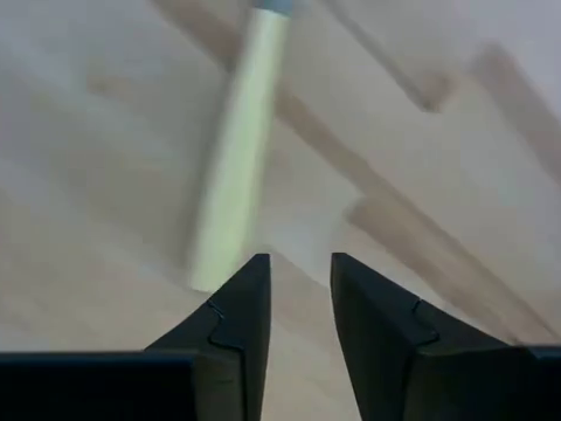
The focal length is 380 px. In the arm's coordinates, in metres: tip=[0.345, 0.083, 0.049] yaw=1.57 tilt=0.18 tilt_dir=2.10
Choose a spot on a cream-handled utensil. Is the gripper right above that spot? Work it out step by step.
Cream-handled utensil: at (236, 152)
Spot straight below the gripper: (275, 216)
Offset right in the picture ≈ -0.016 m
Offset up in the picture ≈ 0.027 m
Picture right, in the arm's axes = (cos(yaw), sin(yaw)) = (cos(1.57), sin(1.57)) = (0.001, 1.000)
Picture up, in the arm's axes = (-sin(yaw), cos(yaw)) = (-1.000, 0.001)
Move = offset right · picture right + offset up · picture up = -0.016 · (0.001, 1.000) + 0.027 · (-1.000, 0.001) = (-0.027, -0.016) m
New position = tip + move = (0.345, 0.083) + (-0.027, -0.016) = (0.318, 0.067) m
Length of the move = √((-0.027)² + (-0.016)²) = 0.031 m
Lined up (within 0.02 m)? 0.031 ≥ 0.02, so no
